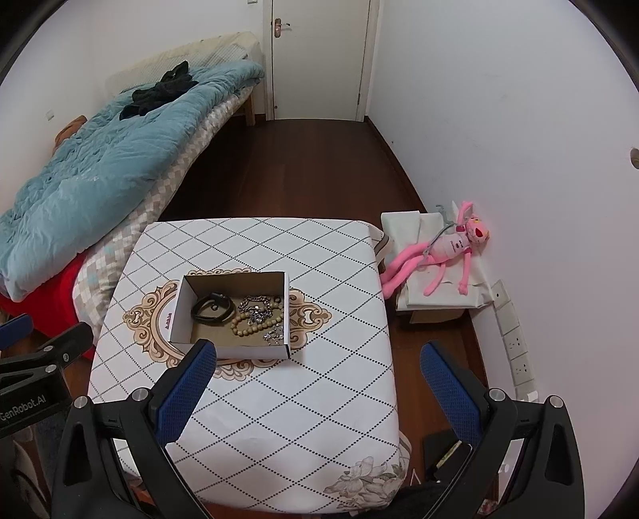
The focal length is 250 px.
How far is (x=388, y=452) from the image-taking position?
0.279 m

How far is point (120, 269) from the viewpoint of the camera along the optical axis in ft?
1.520

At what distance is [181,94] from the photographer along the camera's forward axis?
1008mm

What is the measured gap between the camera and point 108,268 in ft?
1.410

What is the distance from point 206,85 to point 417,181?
1308 millimetres

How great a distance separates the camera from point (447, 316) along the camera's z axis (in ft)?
2.582

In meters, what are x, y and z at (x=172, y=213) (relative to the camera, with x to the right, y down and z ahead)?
(-0.812, -0.320, 1.176)

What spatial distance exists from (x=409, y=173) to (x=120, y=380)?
1.569m

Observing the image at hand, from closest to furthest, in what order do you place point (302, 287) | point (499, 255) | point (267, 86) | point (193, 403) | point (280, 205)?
point (193, 403) → point (302, 287) → point (499, 255) → point (280, 205) → point (267, 86)

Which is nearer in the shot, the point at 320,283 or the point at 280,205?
the point at 320,283

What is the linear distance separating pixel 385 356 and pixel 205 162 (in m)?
1.717

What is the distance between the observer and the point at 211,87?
0.961 meters

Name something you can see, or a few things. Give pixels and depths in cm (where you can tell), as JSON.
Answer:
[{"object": "black band", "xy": [213, 308]}, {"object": "silver chain", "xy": [258, 306]}, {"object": "white diamond-pattern cloth", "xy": [320, 383], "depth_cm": 34.3}, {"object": "wooden bead bracelet", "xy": [250, 323]}, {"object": "small open cardboard box", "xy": [178, 315], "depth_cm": 33.1}, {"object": "blue duvet", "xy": [100, 168]}]

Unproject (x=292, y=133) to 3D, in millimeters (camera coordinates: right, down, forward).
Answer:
(-211, -1126, 1792)

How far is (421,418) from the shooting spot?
26.42 inches

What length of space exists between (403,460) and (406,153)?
1.507 meters

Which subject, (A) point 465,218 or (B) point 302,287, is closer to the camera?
(B) point 302,287

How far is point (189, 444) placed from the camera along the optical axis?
0.867 feet
